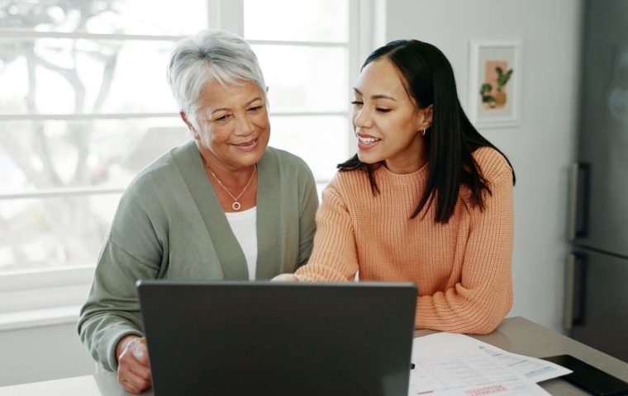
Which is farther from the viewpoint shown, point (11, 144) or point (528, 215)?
point (528, 215)

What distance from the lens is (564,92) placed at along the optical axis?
2.88 meters

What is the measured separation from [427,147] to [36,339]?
156 centimetres

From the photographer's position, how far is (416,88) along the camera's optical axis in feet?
4.78

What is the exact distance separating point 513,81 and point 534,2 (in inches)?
14.3

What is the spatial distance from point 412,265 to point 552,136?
1.67m

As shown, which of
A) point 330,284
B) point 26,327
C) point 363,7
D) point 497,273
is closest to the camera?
point 330,284

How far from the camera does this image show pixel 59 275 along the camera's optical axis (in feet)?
7.64

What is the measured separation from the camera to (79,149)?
2.32m

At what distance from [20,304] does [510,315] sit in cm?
207

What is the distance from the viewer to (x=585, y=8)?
2.73 meters

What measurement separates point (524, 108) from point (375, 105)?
5.22 feet

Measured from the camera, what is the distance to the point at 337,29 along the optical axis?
265 cm

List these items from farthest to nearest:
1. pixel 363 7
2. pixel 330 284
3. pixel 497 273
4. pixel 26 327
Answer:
1. pixel 363 7
2. pixel 26 327
3. pixel 497 273
4. pixel 330 284

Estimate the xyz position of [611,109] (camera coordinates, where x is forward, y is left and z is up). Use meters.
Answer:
(2.62, -1.25, 0.37)

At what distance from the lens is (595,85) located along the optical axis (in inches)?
106

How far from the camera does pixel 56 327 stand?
7.32ft

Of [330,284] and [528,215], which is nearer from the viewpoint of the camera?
[330,284]

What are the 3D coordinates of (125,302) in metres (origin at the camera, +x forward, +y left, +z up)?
(1.38, 0.42, -0.23)

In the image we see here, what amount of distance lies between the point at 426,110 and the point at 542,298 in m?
1.83

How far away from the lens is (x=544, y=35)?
2805 millimetres

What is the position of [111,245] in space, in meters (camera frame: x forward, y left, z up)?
(1.41, 0.46, -0.11)

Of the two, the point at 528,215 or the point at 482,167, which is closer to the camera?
the point at 482,167
